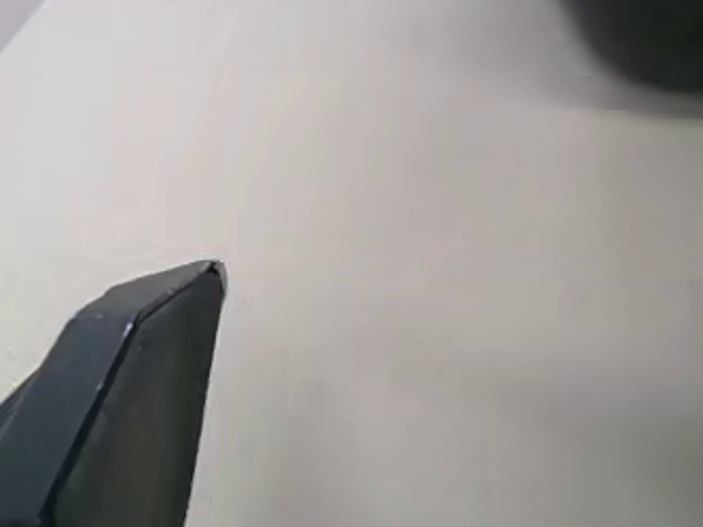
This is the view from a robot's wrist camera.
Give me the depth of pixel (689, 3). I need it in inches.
4.5 inches.
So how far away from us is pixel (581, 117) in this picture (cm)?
13.5 centimetres.
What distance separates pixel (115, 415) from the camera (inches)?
2.7 inches.
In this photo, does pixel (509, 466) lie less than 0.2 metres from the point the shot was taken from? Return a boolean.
True
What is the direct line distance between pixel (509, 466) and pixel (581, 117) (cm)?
6.1 centimetres.
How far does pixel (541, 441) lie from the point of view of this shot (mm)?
105 millimetres.
